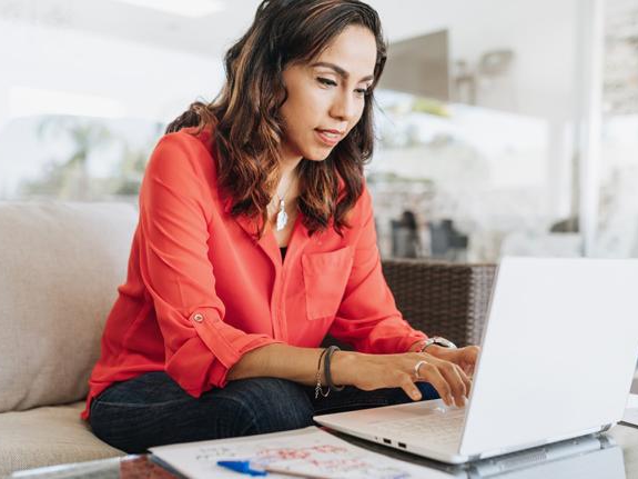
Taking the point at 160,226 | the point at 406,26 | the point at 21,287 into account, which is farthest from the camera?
the point at 406,26

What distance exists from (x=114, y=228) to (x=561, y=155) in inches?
111

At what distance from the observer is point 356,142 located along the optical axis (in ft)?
5.57

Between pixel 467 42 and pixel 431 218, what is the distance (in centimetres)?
94

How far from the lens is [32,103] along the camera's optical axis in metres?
2.63

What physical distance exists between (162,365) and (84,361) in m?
0.30

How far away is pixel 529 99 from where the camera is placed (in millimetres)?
4033

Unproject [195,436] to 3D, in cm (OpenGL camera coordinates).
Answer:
(-19, -30, -118)

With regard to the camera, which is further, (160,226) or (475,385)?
(160,226)

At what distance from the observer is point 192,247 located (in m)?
1.34

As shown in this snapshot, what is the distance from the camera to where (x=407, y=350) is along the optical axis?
151cm

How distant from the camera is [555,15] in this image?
398 cm

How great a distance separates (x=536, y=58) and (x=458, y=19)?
450mm

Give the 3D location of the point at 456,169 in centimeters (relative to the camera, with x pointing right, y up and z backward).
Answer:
(73, 37, -416)

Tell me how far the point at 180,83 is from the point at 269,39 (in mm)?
1582

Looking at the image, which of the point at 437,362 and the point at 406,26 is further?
the point at 406,26

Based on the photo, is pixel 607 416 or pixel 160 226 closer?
pixel 607 416

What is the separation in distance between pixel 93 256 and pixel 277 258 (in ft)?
1.57

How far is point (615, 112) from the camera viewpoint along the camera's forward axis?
3.93 meters

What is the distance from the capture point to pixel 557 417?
101cm

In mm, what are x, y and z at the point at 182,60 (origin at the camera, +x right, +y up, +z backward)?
(-524, 686, -3011)

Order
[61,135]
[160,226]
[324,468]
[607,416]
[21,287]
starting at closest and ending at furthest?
[324,468]
[607,416]
[160,226]
[21,287]
[61,135]

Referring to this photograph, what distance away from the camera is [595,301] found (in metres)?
0.98
